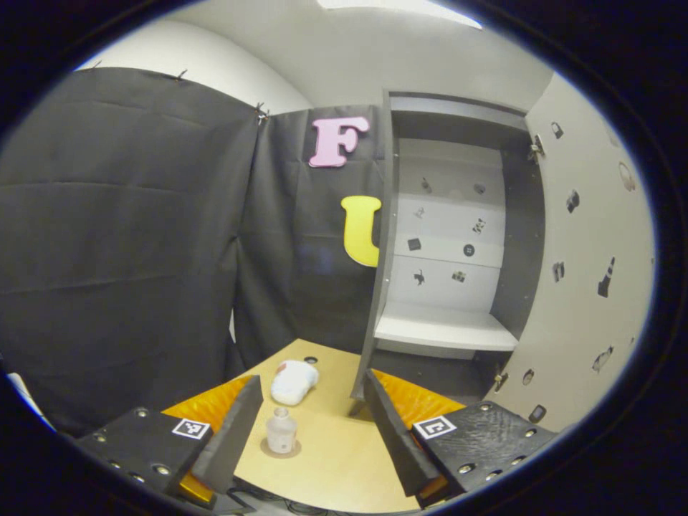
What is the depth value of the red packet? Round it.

not found

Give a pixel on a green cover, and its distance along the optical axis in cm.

not in this picture

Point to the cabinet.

(390, 215)

